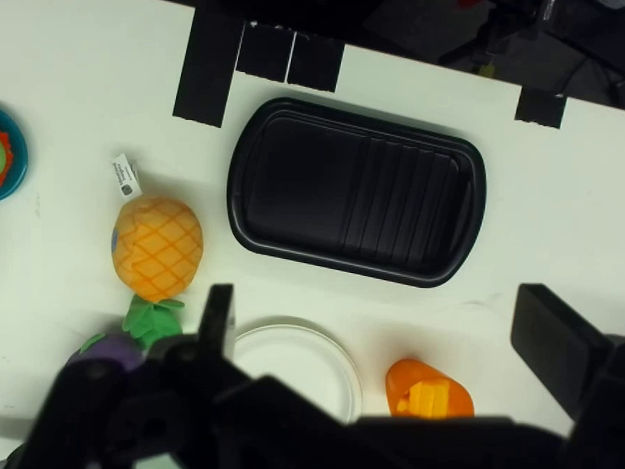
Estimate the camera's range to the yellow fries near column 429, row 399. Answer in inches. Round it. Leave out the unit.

20

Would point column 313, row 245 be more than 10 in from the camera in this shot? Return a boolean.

True

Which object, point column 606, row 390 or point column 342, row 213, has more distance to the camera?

point column 342, row 213

